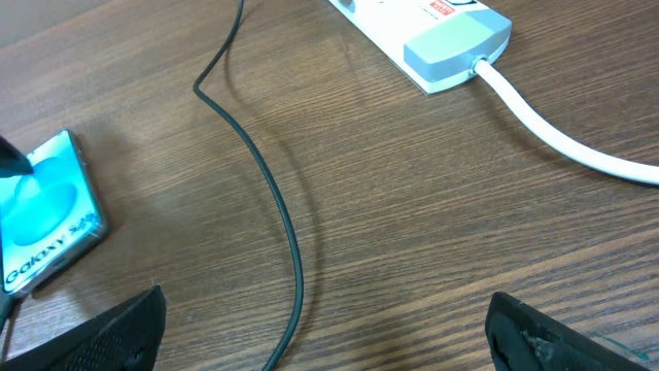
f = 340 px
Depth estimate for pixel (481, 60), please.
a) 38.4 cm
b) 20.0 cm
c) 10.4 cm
b)
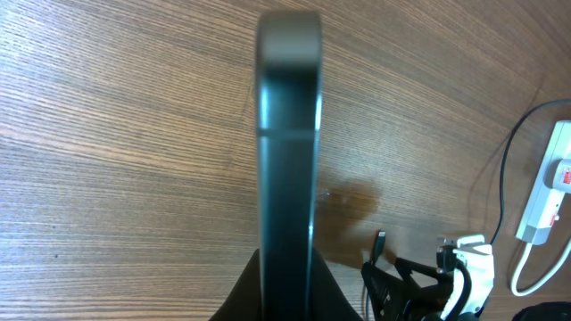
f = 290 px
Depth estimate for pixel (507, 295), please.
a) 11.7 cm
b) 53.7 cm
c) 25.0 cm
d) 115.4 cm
b)
